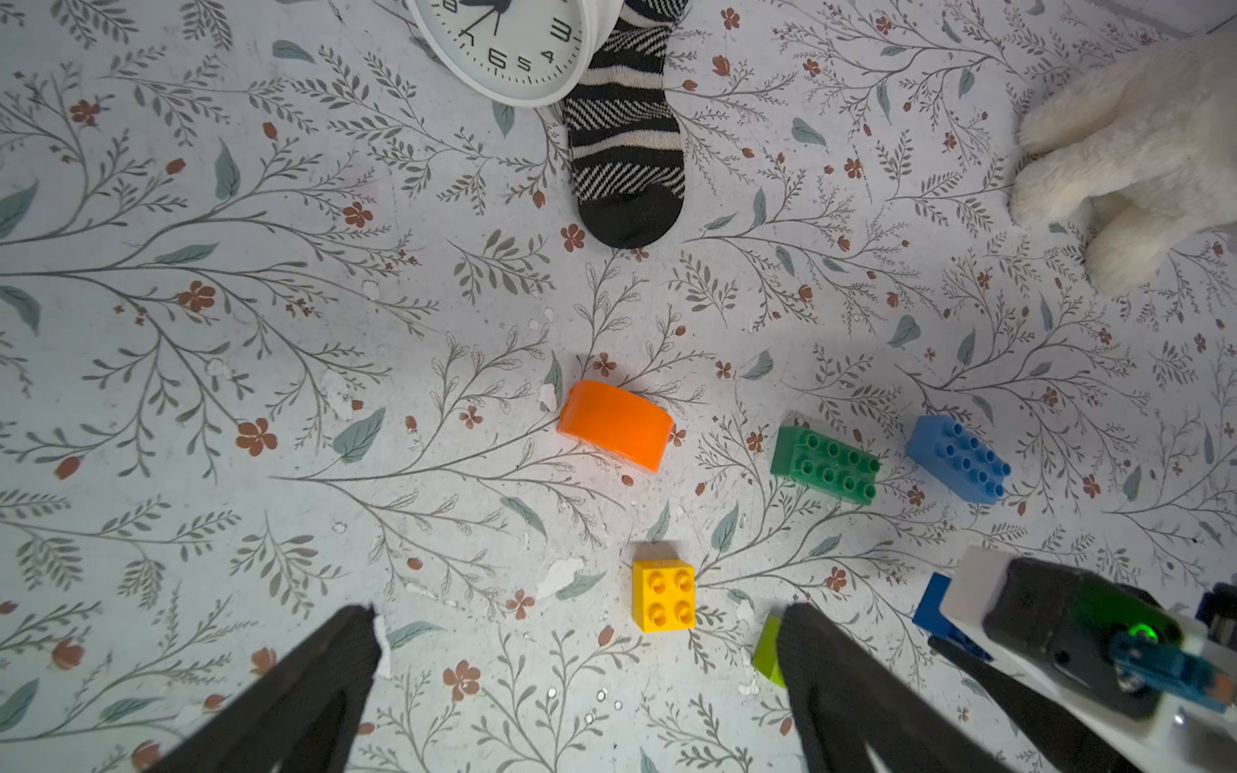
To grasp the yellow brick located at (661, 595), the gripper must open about 0.036 m.
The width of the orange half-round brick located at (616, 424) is 0.032 m.
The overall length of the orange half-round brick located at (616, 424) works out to 0.061 m.
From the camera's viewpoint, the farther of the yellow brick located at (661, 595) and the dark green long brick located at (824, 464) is the dark green long brick.
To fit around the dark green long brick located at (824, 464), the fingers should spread 0.034 m.
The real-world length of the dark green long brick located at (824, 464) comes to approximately 0.070 m.
